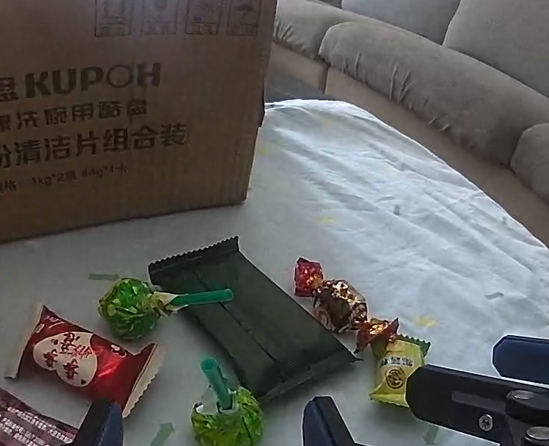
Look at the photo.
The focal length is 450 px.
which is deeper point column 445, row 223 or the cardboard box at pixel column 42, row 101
point column 445, row 223
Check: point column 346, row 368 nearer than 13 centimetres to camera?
nope
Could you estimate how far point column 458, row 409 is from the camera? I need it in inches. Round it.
approximately 5 inches
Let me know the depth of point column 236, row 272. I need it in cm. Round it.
approximately 21 centimetres
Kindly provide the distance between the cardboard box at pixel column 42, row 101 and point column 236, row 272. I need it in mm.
approximately 121 millimetres
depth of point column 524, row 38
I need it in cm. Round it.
approximately 128 centimetres
